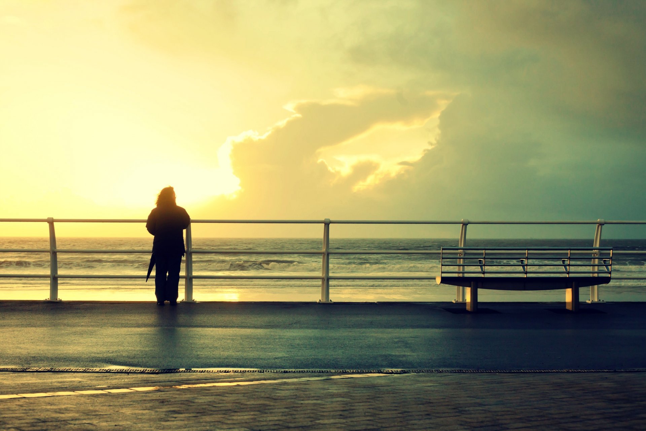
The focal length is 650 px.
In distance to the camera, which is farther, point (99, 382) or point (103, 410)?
point (99, 382)

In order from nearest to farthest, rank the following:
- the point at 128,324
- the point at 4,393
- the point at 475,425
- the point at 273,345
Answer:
the point at 475,425, the point at 4,393, the point at 273,345, the point at 128,324

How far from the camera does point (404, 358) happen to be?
616 centimetres

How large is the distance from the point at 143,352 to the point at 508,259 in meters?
5.03

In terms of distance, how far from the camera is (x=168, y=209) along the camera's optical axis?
34.0 feet

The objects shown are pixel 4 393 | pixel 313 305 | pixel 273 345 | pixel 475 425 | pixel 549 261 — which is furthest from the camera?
pixel 549 261

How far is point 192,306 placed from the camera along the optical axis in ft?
32.9

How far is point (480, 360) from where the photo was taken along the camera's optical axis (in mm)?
6145

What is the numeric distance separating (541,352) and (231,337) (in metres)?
3.31

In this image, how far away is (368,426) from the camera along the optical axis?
3.84 meters

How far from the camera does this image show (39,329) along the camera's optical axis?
7805 millimetres

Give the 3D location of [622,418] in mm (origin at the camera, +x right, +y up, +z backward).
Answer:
(1868, -1264, -4039)

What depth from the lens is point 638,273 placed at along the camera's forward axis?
43594 millimetres

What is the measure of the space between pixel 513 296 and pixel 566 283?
7.43 meters

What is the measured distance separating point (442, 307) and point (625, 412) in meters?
5.86

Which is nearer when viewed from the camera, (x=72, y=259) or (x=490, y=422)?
(x=490, y=422)

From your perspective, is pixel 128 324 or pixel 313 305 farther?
pixel 313 305

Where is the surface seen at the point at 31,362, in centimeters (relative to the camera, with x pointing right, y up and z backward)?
(-265, -133, -589)

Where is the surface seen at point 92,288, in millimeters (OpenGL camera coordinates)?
(-7987, -2507, -22406)

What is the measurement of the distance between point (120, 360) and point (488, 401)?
3378 mm

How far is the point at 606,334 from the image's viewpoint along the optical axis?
775cm

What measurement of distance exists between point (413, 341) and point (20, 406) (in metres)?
4.10

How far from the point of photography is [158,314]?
9.09 m
